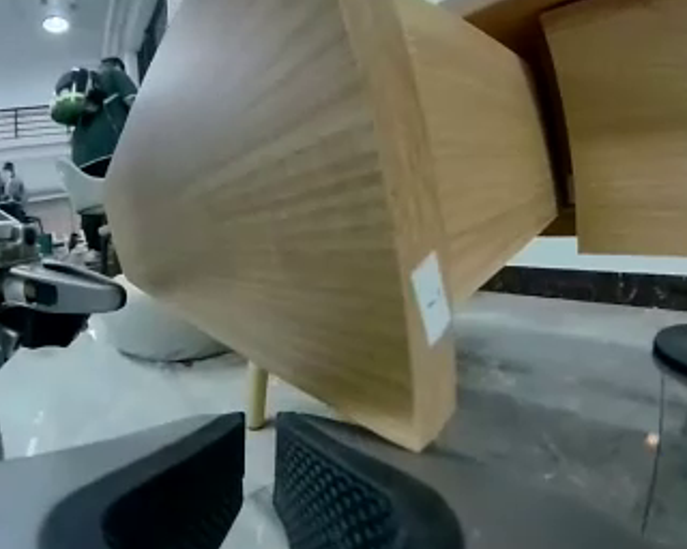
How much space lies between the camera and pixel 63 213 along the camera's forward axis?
17.492 feet

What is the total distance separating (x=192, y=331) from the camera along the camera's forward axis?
2.285ft

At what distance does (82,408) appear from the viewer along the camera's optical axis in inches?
19.68

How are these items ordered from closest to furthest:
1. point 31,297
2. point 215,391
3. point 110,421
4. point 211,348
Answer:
point 31,297, point 110,421, point 215,391, point 211,348

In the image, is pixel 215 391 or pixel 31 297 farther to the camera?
pixel 215 391

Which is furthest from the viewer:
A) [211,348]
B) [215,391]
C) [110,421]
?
[211,348]

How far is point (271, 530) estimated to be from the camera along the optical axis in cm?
30.9

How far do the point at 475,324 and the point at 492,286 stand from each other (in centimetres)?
38.3

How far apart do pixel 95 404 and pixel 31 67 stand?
338.36 inches

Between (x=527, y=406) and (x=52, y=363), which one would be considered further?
(x=52, y=363)

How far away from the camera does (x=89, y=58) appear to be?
5.046m

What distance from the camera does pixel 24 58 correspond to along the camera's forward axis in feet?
13.002

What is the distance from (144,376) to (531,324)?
3.278ft

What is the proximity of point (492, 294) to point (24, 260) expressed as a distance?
126.8cm

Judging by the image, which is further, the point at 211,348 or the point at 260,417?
the point at 211,348

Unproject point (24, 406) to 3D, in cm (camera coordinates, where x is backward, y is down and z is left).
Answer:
(-46.2, 30.5, 66.0)

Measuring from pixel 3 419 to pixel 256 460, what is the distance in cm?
54.8

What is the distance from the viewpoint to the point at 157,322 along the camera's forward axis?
675mm

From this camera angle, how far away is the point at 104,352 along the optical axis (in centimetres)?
78.2

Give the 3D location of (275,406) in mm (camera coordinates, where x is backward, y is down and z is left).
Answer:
(-563, 242, 115)

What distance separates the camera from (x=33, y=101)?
4524 millimetres

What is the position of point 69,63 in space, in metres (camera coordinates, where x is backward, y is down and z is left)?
(-4.767, -4.851, 5.908)

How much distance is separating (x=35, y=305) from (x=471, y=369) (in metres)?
0.724
